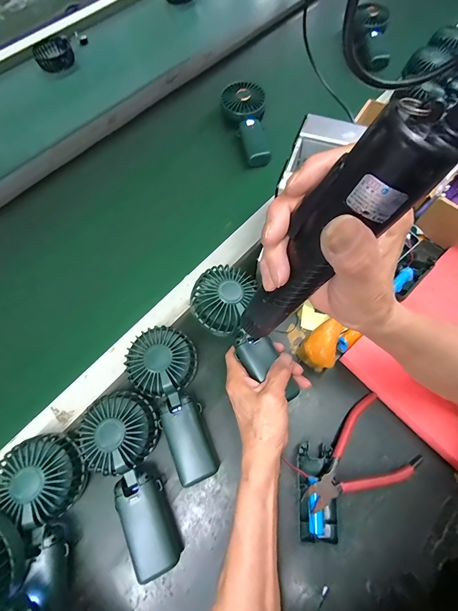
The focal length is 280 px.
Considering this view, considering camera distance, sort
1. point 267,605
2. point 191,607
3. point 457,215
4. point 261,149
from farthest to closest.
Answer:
point 261,149 → point 457,215 → point 191,607 → point 267,605

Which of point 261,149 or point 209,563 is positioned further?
point 261,149

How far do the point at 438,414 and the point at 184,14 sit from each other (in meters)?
1.10

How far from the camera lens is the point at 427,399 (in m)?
0.32

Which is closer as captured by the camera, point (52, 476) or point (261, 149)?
point (52, 476)

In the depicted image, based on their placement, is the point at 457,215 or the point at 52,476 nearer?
the point at 52,476

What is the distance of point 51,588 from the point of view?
10.58 inches

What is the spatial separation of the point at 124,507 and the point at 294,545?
0.606ft

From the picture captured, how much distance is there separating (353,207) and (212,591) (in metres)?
0.38

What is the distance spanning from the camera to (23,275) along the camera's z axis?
0.67m

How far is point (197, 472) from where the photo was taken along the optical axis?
30.9cm

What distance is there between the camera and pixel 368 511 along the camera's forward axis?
0.31m

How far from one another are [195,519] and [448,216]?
0.51 metres

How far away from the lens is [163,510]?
299 millimetres

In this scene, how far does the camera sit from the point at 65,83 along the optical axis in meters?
0.70

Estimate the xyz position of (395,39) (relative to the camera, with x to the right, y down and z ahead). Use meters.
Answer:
(0.580, -0.922, 0.971)

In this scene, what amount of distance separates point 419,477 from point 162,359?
323 mm

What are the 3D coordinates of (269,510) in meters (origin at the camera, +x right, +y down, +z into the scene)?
(0.040, 0.200, 0.273)

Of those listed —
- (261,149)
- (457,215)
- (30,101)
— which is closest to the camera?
(457,215)

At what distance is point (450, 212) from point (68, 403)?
22.67 inches

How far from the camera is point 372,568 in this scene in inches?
11.47

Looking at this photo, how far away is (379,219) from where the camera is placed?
13.3 cm

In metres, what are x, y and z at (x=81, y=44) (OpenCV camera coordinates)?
(-0.363, -0.643, 0.690)
